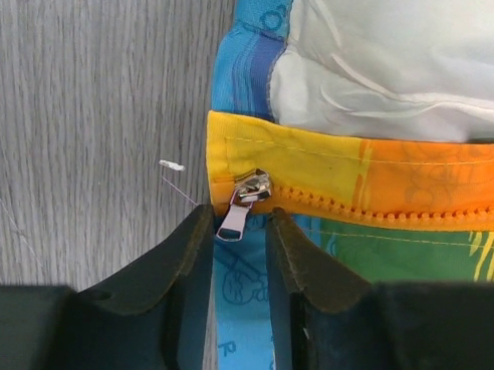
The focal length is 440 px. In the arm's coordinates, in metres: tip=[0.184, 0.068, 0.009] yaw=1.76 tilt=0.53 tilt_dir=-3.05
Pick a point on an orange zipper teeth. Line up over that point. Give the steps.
Orange zipper teeth: pixel (400, 220)
Where the gripper would land: (237, 215)
Offset right in the picture ≈ 0.049 m
Offset up in the picture ≈ 0.007 m
Picture right, in the arm's axes = (cos(yaw), sin(yaw)) = (cos(1.76), sin(1.76)) = (-0.188, 0.982)
Picture up, in the arm's axes = (-sin(yaw), cos(yaw)) = (-0.982, -0.188)
Move = offset right × picture right + offset up × picture up = 0.049 × (-0.188, 0.982) + 0.007 × (-0.982, -0.188) = (-0.016, 0.047) m
Target = tip + move = (0.184, 0.068) + (-0.016, 0.047) = (0.168, 0.115) m
Distance to move = √((-0.016)² + 0.047²) = 0.050 m
Lined up already (within 0.02 m)? 0.050 ≥ 0.02, so no
